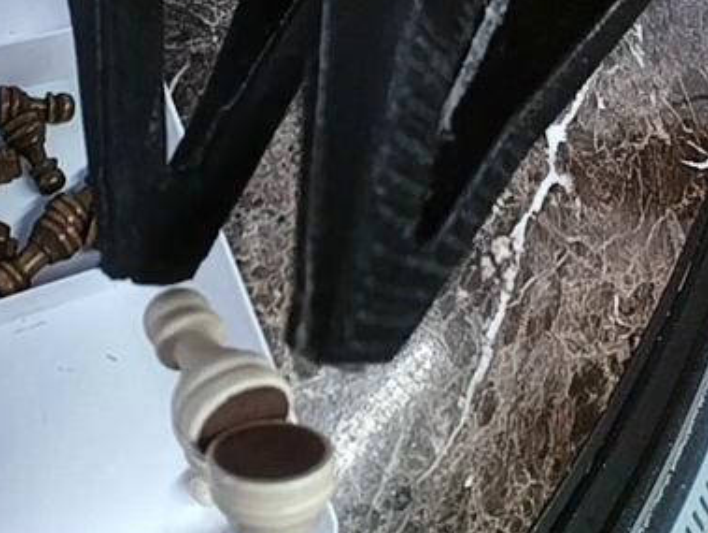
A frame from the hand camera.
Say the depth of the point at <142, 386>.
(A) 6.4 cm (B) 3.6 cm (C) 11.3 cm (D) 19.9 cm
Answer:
(D)
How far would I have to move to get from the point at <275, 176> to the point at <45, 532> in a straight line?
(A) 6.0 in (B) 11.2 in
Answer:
(A)
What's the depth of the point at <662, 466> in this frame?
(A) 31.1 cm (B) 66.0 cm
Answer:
(A)
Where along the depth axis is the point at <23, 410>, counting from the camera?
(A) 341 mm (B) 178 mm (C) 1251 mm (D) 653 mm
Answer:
(B)
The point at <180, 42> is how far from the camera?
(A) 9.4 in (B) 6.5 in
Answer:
(A)
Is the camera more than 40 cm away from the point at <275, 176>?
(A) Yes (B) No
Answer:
(B)
